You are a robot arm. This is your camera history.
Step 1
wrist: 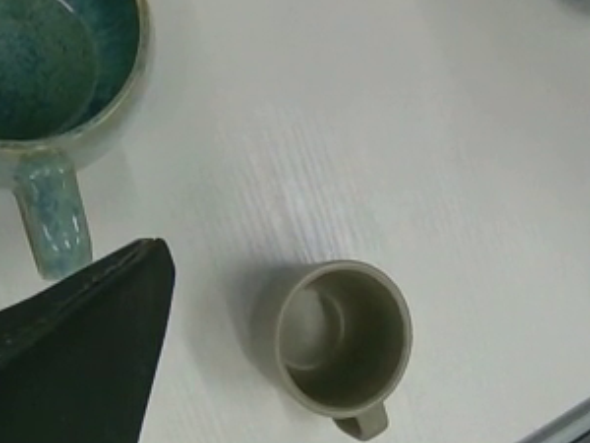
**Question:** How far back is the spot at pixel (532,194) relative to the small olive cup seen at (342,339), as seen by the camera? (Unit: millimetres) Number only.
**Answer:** 60

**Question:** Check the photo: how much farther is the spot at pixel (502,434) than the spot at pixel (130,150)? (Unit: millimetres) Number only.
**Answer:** 68

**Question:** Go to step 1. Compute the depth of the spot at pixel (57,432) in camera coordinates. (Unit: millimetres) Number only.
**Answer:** 107

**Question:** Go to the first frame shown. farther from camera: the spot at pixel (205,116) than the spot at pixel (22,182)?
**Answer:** yes

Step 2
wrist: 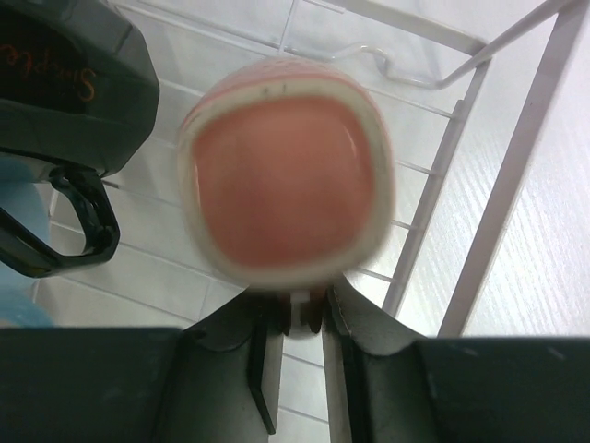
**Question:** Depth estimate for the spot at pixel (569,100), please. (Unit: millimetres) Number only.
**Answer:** 192

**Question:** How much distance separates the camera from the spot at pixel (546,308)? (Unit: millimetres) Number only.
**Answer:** 207

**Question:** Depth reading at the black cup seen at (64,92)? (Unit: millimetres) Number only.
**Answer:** 109

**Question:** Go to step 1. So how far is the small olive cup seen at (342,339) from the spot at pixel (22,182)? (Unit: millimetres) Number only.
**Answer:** 170

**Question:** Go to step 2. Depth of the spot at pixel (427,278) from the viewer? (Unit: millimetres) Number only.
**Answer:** 209

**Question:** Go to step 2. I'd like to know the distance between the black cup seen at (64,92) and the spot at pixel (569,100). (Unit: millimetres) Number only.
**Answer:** 234

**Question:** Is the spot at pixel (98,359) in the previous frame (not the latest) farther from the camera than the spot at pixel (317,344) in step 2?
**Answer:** no

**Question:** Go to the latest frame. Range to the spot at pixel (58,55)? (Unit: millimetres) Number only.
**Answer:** 103

